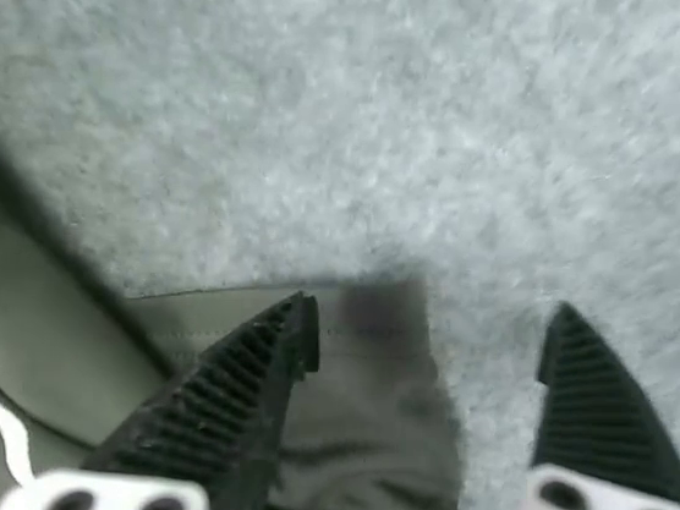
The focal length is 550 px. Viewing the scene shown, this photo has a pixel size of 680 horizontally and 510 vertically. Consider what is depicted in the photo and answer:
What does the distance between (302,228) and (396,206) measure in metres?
0.024

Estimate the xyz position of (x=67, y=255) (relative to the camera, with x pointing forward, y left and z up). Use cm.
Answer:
(14.7, 7.1, 0.0)

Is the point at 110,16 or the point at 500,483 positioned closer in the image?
the point at 110,16

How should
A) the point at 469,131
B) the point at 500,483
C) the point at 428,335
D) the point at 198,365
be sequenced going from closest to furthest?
1. the point at 198,365
2. the point at 469,131
3. the point at 428,335
4. the point at 500,483

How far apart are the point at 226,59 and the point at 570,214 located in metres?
0.089

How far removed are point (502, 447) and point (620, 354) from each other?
0.045m

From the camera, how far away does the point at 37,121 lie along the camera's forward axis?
131 millimetres

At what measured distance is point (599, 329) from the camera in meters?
0.151

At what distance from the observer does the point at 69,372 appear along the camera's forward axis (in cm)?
13.8

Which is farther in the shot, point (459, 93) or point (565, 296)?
point (565, 296)

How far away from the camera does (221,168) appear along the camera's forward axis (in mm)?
134

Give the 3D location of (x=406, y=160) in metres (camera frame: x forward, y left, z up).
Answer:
(0.131, -0.016, 0.022)

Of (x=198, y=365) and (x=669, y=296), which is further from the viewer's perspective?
(x=669, y=296)

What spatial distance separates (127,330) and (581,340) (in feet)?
0.379

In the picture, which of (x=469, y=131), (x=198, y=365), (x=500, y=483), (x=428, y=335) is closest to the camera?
(x=198, y=365)

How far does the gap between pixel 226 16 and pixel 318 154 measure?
3.6 cm

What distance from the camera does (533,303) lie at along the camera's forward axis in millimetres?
148

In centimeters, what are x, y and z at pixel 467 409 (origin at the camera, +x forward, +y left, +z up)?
(16.5, -3.8, -4.5)

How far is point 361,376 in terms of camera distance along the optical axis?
0.161 metres

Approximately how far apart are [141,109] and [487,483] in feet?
0.490

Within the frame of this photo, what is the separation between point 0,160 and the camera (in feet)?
0.446

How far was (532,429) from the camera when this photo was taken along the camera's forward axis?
16.7 centimetres

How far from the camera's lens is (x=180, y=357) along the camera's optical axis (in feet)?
0.522
